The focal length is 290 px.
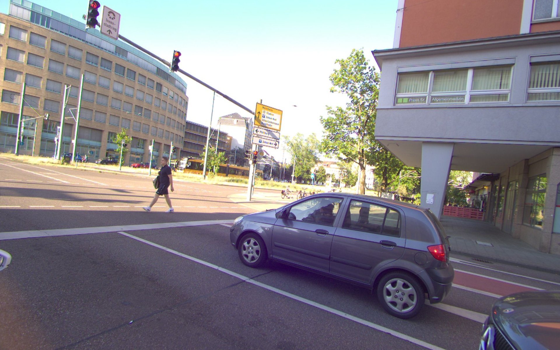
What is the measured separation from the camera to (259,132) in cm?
1792

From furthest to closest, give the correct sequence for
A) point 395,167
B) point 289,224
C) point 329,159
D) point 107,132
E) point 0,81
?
1. point 107,132
2. point 0,81
3. point 395,167
4. point 329,159
5. point 289,224

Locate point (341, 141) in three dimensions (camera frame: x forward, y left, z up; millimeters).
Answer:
(26948, -5619, 3707)

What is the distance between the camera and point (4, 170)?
48.6 ft

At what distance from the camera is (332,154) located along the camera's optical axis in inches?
1020

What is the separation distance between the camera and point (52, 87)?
52.9 m

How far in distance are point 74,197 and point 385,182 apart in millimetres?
32455

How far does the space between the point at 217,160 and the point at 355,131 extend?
23.1 metres

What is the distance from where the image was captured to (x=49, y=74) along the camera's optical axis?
52.4m

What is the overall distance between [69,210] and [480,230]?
1983 cm

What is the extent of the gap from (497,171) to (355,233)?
22370mm

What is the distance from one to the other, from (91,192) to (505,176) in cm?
2531

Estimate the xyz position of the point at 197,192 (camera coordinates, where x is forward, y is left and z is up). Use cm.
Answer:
(1909, 556, -64)

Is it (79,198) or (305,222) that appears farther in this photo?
(79,198)

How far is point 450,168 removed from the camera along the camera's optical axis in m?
12.9

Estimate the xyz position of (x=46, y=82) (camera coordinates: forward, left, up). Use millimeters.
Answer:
(52277, 42656, 17592)

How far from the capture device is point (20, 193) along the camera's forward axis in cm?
906

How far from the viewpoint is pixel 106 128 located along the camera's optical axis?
6069 cm

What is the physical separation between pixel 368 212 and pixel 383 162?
30760 mm

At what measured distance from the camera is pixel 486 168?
19.8 metres

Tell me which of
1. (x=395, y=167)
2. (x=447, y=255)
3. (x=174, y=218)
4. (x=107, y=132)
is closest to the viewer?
(x=447, y=255)

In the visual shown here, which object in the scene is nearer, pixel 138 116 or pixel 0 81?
pixel 0 81

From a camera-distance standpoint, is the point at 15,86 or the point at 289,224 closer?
the point at 289,224
